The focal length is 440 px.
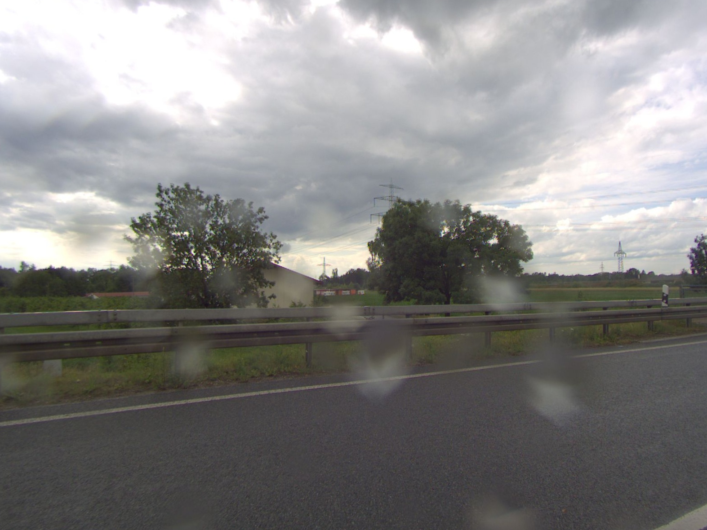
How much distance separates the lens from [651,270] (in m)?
12.1

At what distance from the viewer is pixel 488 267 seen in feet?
108

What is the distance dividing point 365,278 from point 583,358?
3109cm

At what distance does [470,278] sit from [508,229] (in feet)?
15.1

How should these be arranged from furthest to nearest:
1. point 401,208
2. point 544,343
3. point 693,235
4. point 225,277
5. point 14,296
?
1. point 14,296
2. point 693,235
3. point 401,208
4. point 225,277
5. point 544,343

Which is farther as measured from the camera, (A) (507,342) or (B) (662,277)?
(B) (662,277)

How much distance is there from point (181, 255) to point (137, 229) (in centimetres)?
514

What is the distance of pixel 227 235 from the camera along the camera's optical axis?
2525 centimetres

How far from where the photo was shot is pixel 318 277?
239 feet

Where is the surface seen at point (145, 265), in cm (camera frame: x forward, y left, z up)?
(2655, 1262, -4)

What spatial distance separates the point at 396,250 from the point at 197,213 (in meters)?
15.3

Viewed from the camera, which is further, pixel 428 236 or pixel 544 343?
pixel 428 236

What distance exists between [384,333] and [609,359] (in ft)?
12.8

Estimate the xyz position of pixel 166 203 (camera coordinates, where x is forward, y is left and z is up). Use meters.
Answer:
(26.46, 11.29, 3.55)

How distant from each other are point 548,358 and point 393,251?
26.9 meters

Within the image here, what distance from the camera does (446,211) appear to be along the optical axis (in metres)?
34.5

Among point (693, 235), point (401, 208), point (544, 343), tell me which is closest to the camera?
point (544, 343)

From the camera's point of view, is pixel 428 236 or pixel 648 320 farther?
pixel 428 236

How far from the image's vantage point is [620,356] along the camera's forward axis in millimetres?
7995

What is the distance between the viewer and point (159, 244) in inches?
1045

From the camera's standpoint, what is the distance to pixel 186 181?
2687 centimetres

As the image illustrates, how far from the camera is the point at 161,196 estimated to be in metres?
26.7

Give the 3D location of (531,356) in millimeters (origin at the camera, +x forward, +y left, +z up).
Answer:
(7742, -3086, -1532)
